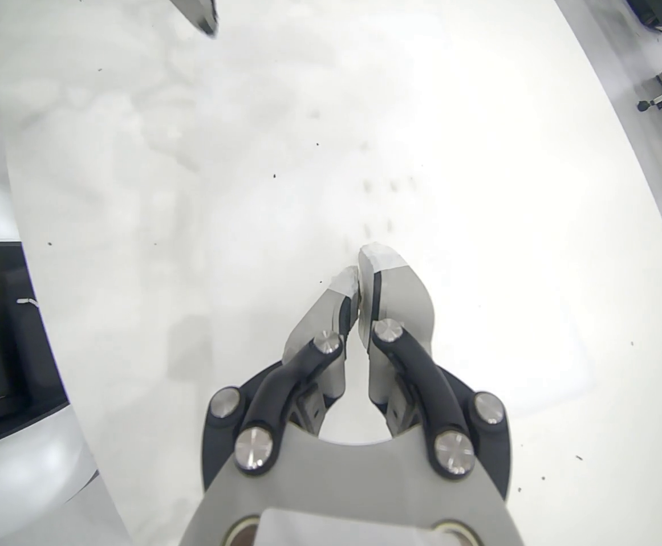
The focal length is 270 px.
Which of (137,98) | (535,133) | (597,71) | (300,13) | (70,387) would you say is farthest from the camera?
(597,71)

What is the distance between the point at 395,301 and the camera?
0.278 ft

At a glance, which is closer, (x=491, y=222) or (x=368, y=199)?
(x=368, y=199)

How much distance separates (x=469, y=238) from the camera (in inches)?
8.85

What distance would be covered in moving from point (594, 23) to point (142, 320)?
118.89 inches

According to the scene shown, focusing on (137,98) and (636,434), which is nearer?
(137,98)

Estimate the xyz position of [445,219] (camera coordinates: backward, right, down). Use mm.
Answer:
(-222, 99, -45)

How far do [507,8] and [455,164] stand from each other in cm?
24.1

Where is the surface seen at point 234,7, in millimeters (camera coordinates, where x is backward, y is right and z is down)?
(-208, -80, -217)

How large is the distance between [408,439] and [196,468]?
0.16 metres

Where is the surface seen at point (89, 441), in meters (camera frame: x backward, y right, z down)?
(-0.158, -0.141, 0.098)

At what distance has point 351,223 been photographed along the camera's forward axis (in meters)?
0.20

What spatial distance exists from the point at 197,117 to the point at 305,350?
19.3 cm

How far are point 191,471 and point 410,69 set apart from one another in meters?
0.35

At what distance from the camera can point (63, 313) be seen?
0.536 feet

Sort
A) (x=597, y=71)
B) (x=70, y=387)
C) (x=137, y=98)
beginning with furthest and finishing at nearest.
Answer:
1. (x=597, y=71)
2. (x=137, y=98)
3. (x=70, y=387)

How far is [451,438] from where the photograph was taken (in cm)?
6.0

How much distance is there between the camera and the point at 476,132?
0.792 feet

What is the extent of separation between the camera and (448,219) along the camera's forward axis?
0.731ft

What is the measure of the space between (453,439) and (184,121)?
0.767ft

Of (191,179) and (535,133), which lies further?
(535,133)

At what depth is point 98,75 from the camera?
7.15 inches

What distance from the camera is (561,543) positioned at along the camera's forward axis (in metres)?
0.21
